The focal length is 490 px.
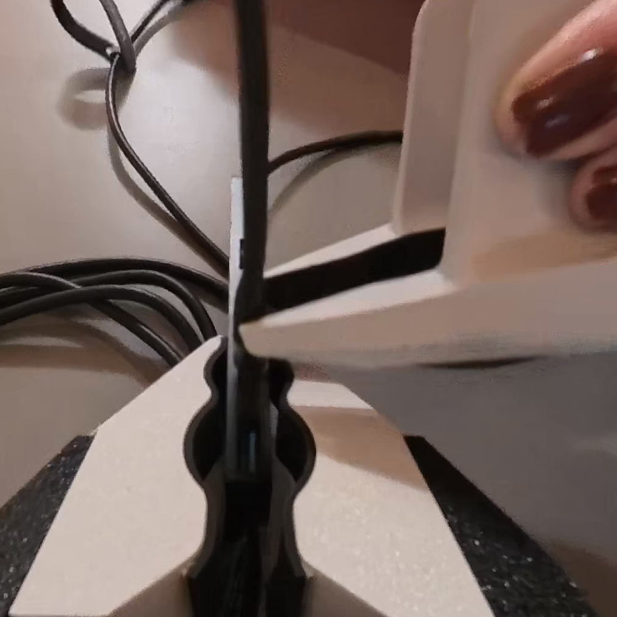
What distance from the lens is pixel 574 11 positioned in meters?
0.076

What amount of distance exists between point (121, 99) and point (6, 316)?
12.0 centimetres

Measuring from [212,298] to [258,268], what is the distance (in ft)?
0.265

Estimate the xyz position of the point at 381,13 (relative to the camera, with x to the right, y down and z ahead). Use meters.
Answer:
(0.035, -0.153, 0.301)

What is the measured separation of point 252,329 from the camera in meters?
0.096

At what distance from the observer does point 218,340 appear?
4.97 inches

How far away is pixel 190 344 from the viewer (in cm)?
15.7

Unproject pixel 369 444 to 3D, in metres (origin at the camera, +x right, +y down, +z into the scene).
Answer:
(0.011, 0.027, 0.093)

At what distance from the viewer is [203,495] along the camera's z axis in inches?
2.99

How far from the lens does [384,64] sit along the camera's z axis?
0.909 ft

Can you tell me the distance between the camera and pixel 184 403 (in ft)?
0.327

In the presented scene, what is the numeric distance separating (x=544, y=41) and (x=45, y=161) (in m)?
0.185

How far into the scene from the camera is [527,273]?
0.079 meters

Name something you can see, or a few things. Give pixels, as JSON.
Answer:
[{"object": "thin black hub", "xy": [241, 508]}]
